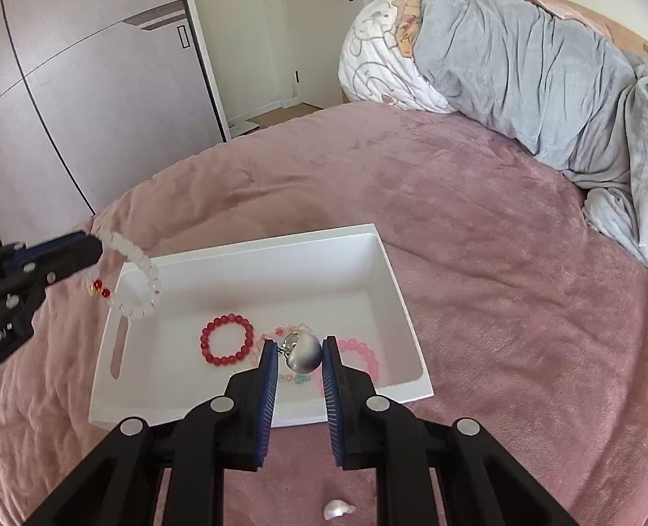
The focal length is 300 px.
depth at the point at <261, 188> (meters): 0.51
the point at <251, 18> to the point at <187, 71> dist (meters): 0.93
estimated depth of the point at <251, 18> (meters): 1.63
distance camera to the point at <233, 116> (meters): 2.11
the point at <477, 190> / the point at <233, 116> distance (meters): 2.18
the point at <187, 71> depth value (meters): 1.24
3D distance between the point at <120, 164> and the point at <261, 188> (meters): 1.35
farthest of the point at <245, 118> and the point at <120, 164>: point at <245, 118>
